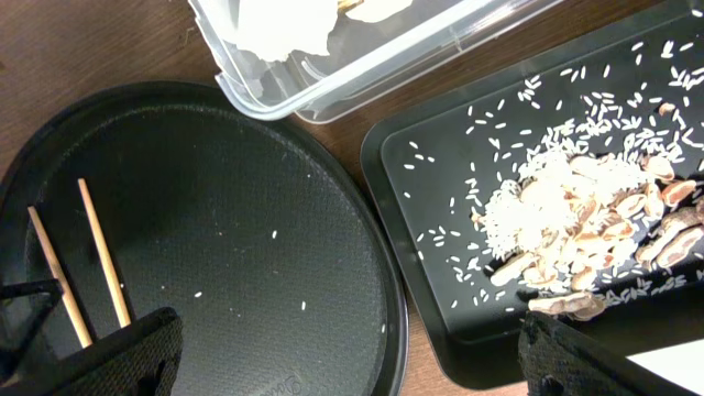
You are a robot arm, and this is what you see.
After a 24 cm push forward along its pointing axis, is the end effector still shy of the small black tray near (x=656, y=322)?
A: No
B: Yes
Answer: A
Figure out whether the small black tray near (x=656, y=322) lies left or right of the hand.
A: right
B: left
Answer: A
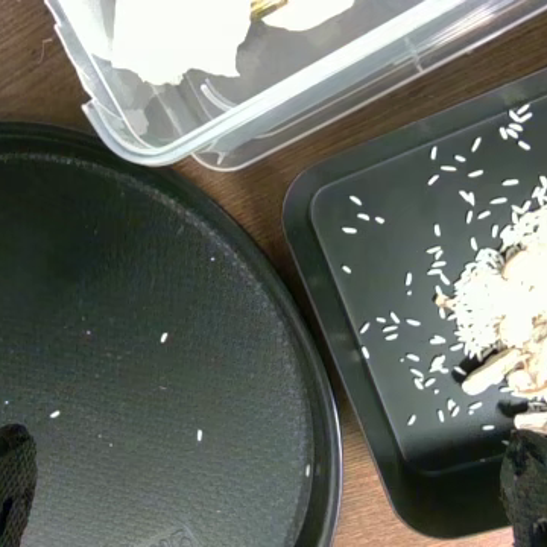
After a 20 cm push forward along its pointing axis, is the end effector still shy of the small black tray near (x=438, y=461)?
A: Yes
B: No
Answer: B
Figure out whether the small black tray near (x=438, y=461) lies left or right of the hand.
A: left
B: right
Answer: B
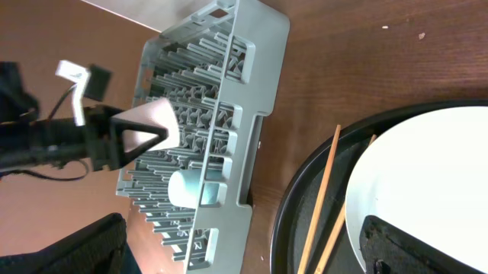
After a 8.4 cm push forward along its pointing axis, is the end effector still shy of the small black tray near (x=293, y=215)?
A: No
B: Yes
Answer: B
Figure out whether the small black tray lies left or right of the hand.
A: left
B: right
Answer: B
